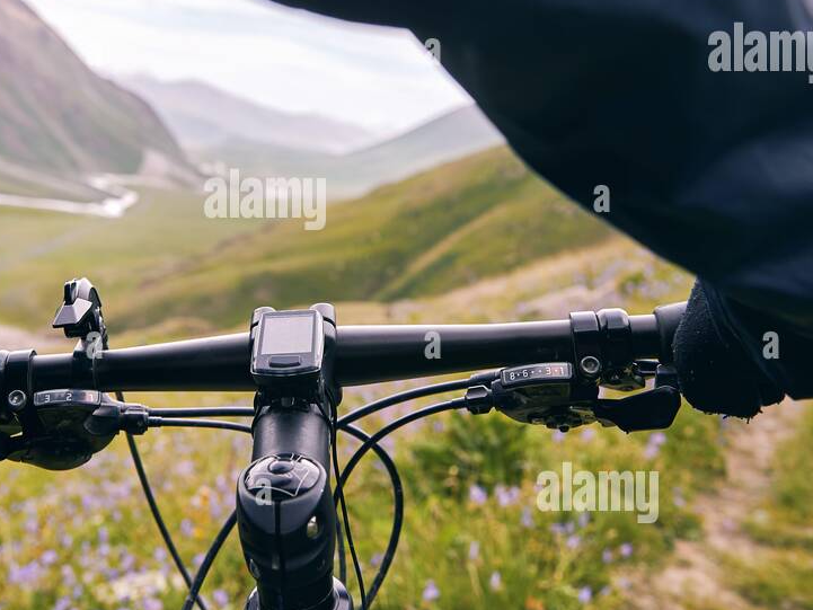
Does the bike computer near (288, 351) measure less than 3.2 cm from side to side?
no

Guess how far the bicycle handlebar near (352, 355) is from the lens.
64.8 cm

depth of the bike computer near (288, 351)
60.6 cm

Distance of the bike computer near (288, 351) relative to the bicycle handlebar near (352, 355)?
5.8 cm

